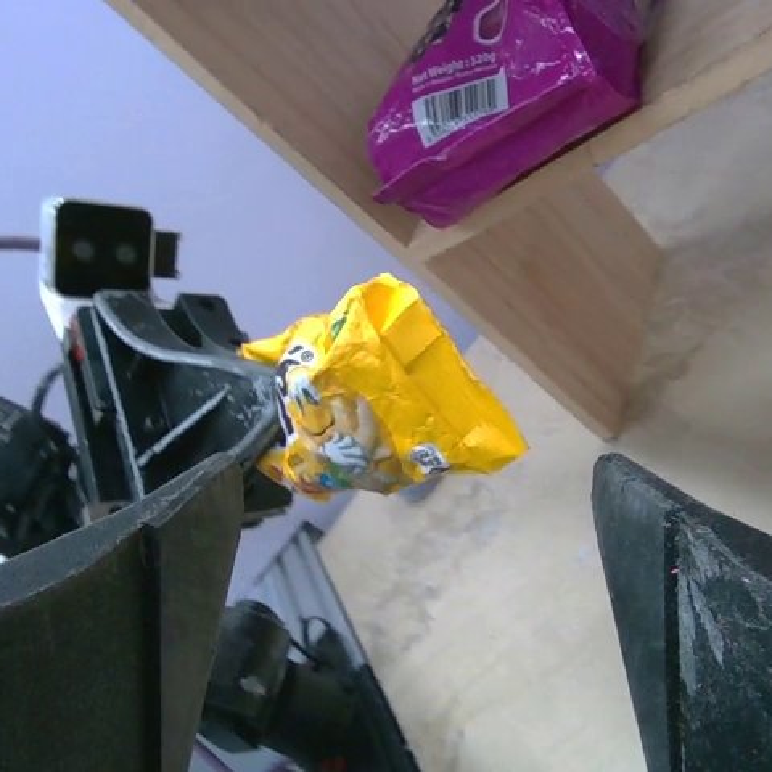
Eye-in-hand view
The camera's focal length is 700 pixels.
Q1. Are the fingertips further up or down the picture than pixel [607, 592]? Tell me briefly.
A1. The fingertips are further up in the picture.

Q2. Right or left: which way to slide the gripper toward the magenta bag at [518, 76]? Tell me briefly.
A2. Right!

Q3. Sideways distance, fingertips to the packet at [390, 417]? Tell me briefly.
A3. Best guess: 5 millimeters left.

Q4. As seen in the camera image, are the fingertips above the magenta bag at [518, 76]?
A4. No.

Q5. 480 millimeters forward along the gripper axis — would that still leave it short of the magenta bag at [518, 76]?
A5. No

